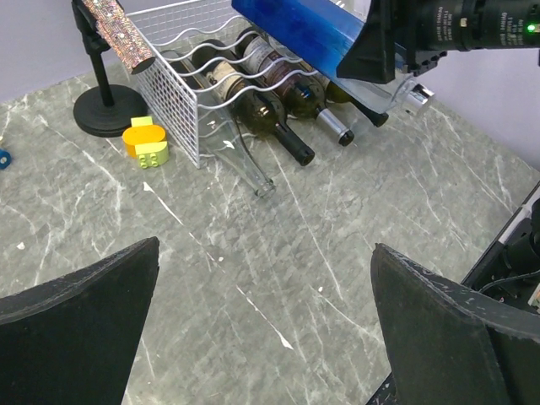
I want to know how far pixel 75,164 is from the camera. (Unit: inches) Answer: ~22.0 inches
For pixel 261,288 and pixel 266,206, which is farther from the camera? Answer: pixel 266,206
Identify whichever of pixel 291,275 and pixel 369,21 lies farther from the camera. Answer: pixel 291,275
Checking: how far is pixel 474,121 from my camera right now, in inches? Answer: ~30.7 inches
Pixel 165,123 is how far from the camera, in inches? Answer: ~24.1 inches
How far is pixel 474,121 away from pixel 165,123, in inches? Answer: ~25.4 inches
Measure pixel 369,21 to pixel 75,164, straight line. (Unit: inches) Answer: ~18.1 inches
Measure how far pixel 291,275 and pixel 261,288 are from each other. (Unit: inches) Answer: ~1.8 inches
